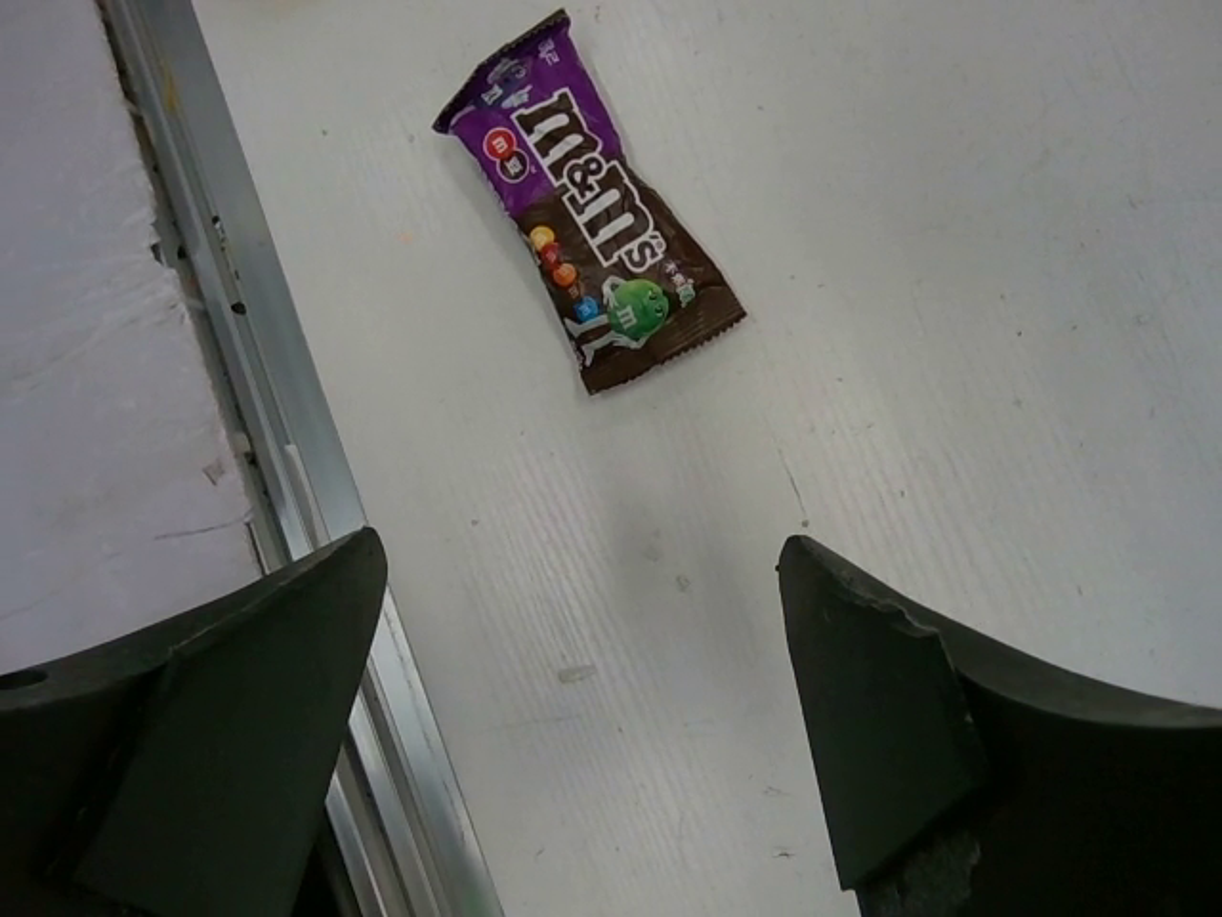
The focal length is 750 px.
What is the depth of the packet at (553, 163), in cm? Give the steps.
Real size ≈ 12.6 cm
Opposite edges: (490, 58), (670, 358)
Size in the image = sqrt((670 - 490)^2 + (358 - 58)^2) = 350 px
Depth = focal length * real size / size in the image = 750 * 12.6 / 350 = 27.0 cm
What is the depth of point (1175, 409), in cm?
24.7
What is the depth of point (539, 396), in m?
0.281
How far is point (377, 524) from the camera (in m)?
0.288
